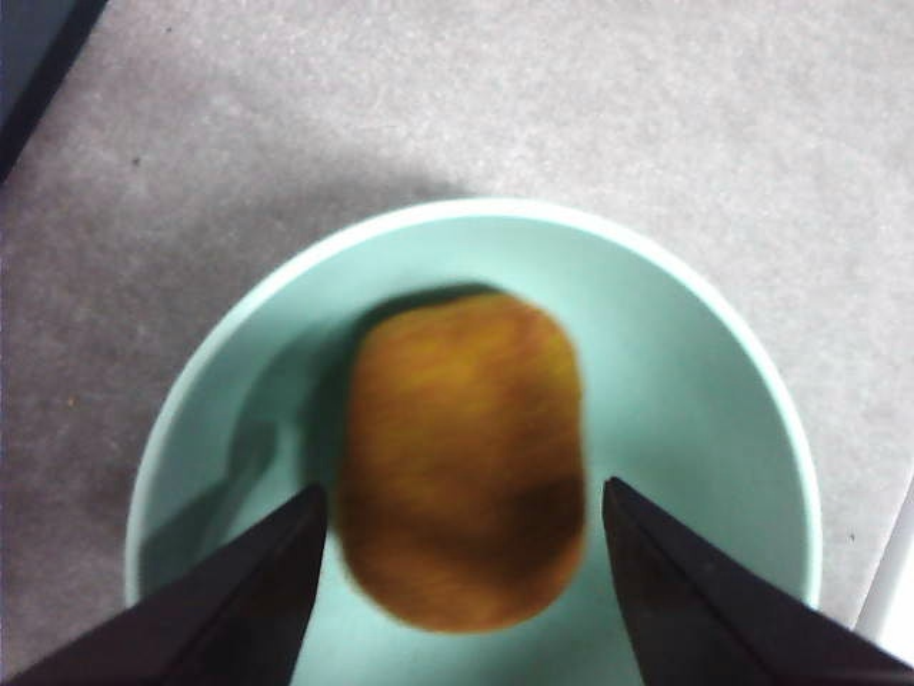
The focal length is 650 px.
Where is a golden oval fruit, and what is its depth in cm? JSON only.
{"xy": [460, 428], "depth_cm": 12.0}
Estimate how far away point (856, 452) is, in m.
0.184
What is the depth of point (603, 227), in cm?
11.9
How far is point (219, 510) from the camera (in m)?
0.130
